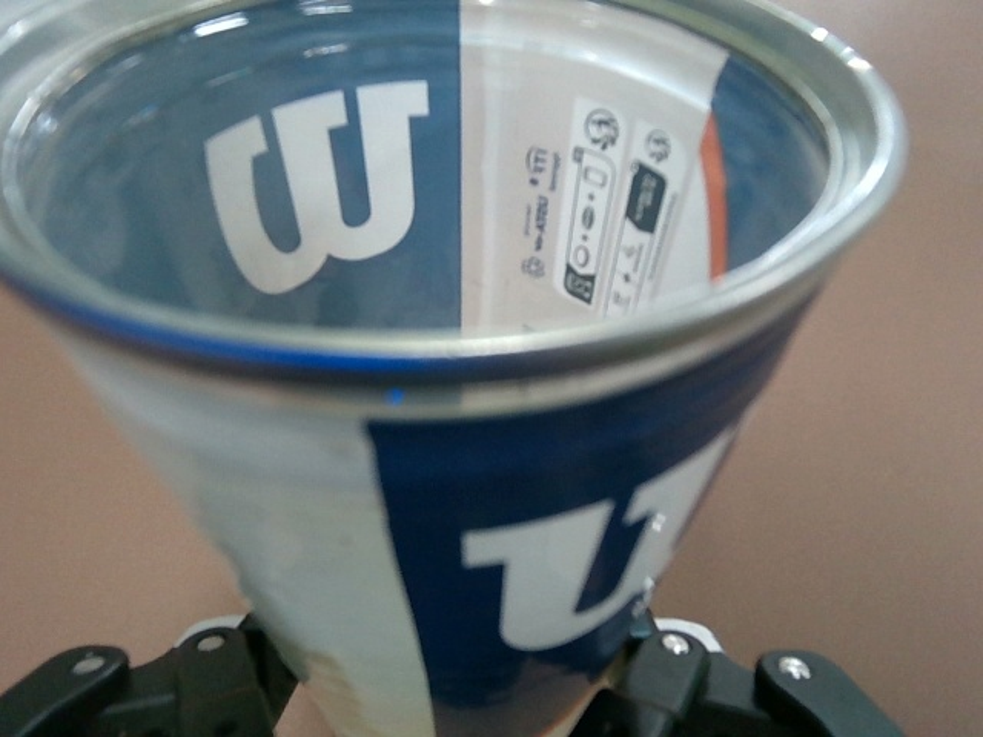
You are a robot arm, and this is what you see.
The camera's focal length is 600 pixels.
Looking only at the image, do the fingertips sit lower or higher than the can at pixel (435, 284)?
lower
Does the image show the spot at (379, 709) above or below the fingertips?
below
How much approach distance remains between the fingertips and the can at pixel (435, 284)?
approx. 1.7 centimeters
